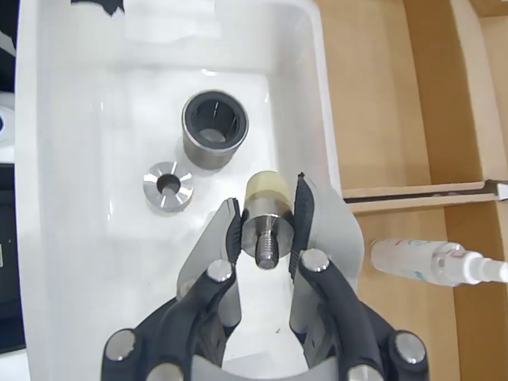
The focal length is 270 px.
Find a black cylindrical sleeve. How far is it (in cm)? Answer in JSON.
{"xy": [214, 129], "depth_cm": 25.4}
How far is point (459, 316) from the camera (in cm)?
34.1
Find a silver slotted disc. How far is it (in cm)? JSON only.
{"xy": [169, 186], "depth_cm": 22.0}
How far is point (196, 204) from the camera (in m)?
0.265
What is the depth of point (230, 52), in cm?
25.9
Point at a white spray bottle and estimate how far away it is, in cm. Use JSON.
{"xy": [431, 262], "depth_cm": 23.2}
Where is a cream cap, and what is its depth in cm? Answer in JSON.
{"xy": [264, 217], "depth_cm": 11.3}
